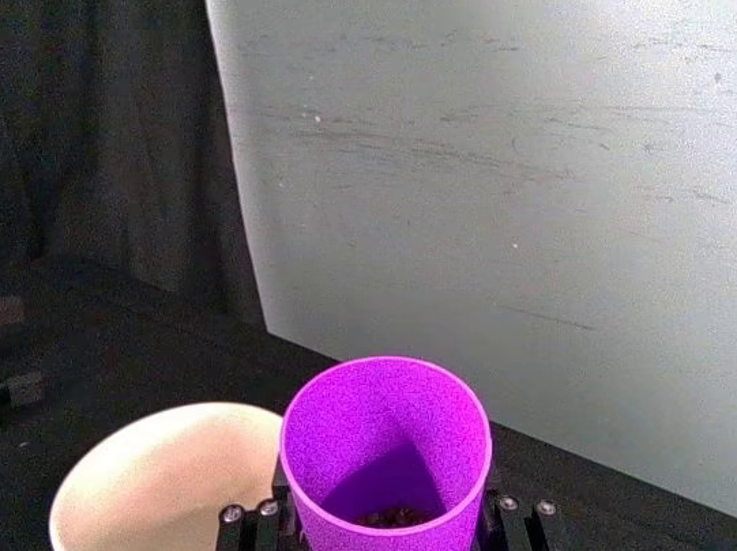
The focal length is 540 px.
Give me the depth of the surface at (726, 485). No need to be exact. Tell me briefly.
The depth of the surface at (726, 485) is 26 in.

Give me the depth of the surface at (552, 538). No need to be exact. Tell me briefly.
The depth of the surface at (552, 538) is 5 in.

Give me the depth of the surface at (391, 512). No need to be exact. Tell me briefly.
The depth of the surface at (391, 512) is 7 in.

Give me the depth of the surface at (108, 410). No need to be exact. Tell me briefly.
The depth of the surface at (108, 410) is 18 in.

Give me the depth of the surface at (624, 456). No need to be exact. Tell me briefly.
The depth of the surface at (624, 456) is 28 in.

Give me the depth of the surface at (695, 270). No need to be exact. Tell me briefly.
The depth of the surface at (695, 270) is 23 in.

The surface at (726, 485) to the surface at (552, 538), how far? No need to be exact. Tell me briefly.
The distance of the surface at (726, 485) from the surface at (552, 538) is about 27 in.

Tell me if the surface at (495, 109) is nearer to the camera than 10 in.
No.

